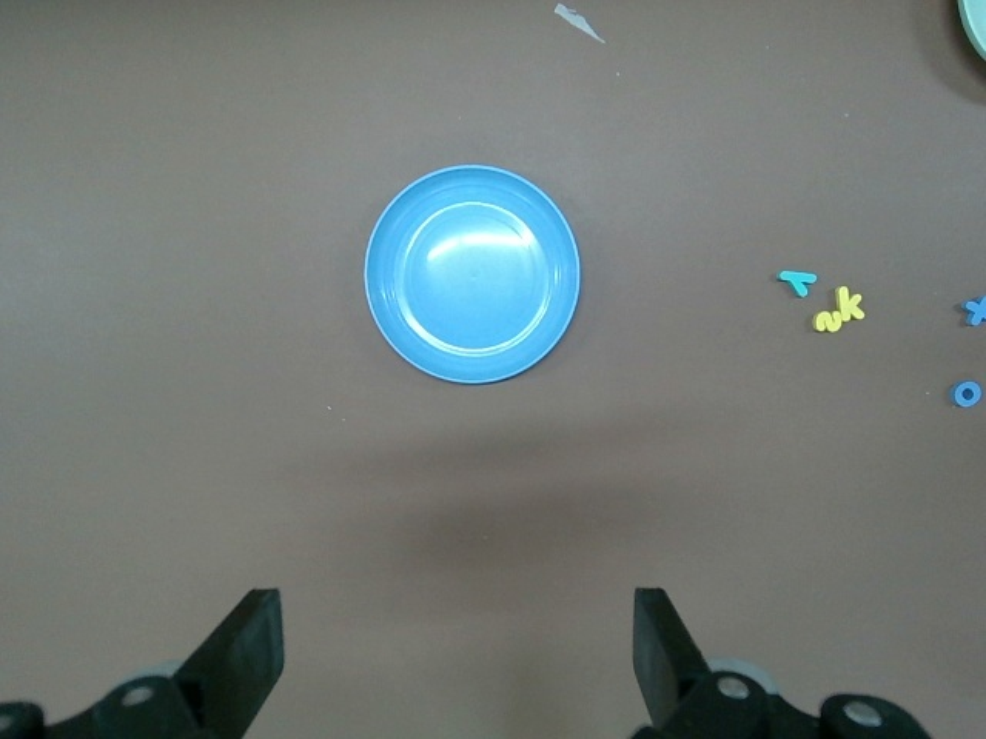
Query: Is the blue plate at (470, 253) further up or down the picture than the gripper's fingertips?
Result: Up
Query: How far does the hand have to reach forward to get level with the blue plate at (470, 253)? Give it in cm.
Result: Roughly 41.0 centimetres
